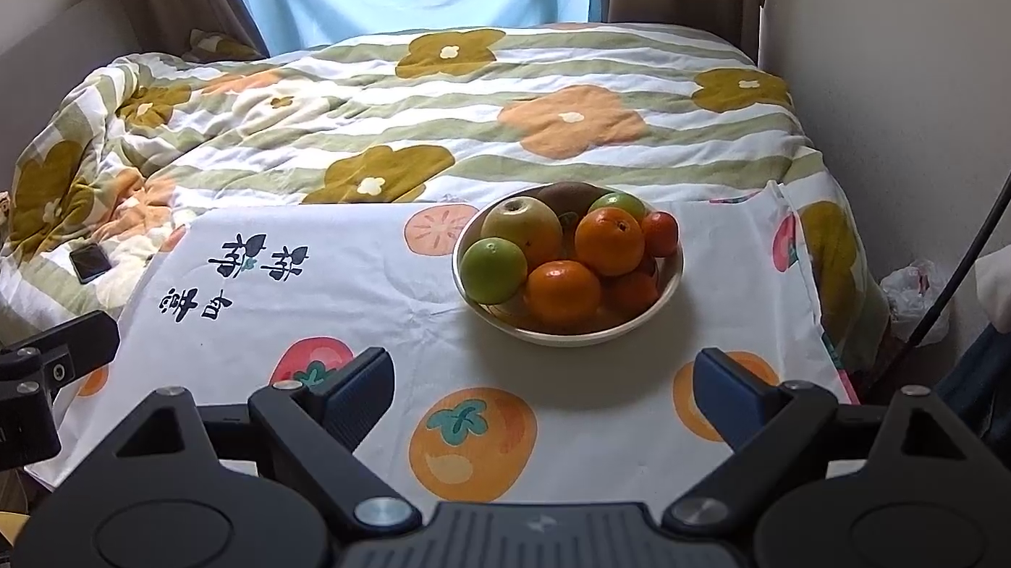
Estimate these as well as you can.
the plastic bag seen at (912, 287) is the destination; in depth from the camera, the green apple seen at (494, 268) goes farther
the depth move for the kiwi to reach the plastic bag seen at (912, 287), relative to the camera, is farther
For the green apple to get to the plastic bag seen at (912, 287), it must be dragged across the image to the right.
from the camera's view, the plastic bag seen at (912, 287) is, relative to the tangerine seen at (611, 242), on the right.
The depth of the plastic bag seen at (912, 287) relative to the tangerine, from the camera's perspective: farther.
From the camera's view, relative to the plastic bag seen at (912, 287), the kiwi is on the left.
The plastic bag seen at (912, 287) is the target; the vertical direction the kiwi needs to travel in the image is down.
